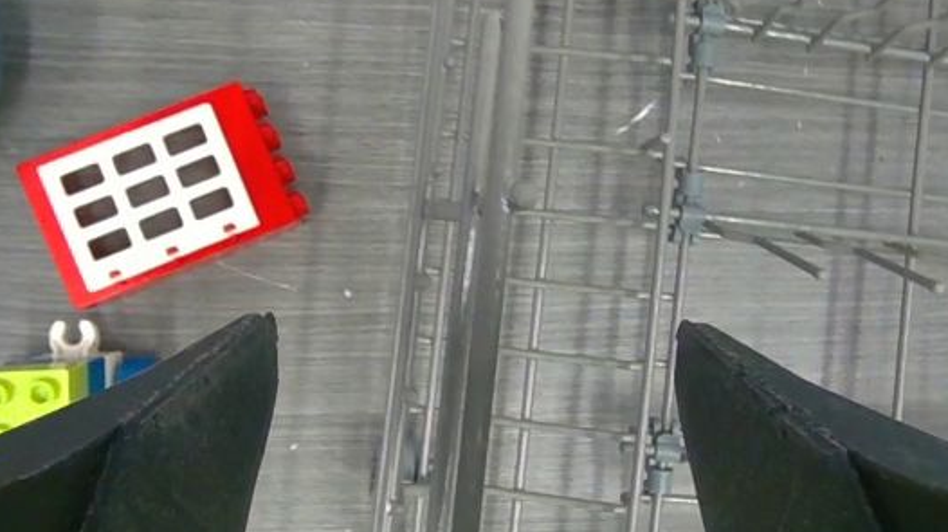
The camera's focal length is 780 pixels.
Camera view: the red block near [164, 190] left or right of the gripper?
left
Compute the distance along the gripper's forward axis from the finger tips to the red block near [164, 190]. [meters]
0.137 m
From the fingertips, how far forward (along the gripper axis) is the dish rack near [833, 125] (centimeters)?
20.8 cm
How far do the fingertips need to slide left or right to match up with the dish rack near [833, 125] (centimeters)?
17.5 cm right
